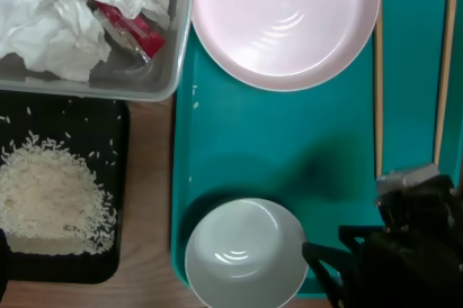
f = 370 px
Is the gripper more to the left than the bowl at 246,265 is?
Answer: yes
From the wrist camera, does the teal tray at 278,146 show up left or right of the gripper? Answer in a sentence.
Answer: Relative to the end effector, the teal tray at 278,146 falls on the right.
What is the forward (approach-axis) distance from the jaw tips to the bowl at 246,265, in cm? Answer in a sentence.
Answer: The axial distance from the jaws to the bowl at 246,265 is 21 centimetres.
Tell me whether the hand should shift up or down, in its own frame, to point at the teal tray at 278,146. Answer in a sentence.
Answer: In the end effector's frame, the vertical direction toward the teal tray at 278,146 is down.
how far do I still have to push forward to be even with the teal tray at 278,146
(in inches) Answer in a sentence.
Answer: Moving straight along its axis, the tool tip reaches the level of the teal tray at 278,146 after 10 inches.
